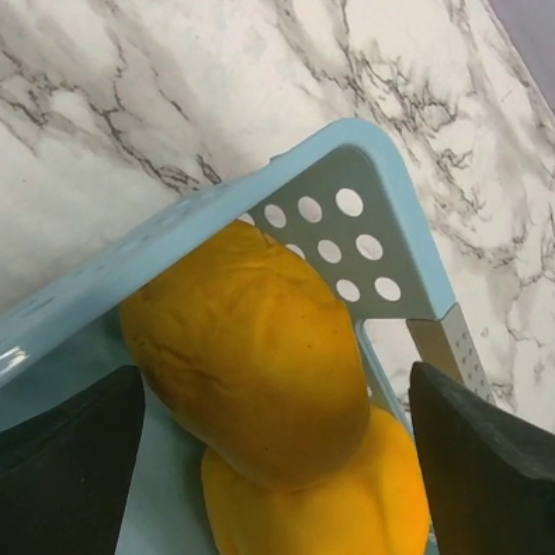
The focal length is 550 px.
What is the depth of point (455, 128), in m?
0.310
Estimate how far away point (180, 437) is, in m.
0.199
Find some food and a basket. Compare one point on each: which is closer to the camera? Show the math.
Food: pixel (242, 339), depth ≈ 13.4 cm
Basket: pixel (336, 198), depth ≈ 15.7 cm
Comparison: 13.4 < 15.7
Closer: food
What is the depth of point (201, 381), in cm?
13.6
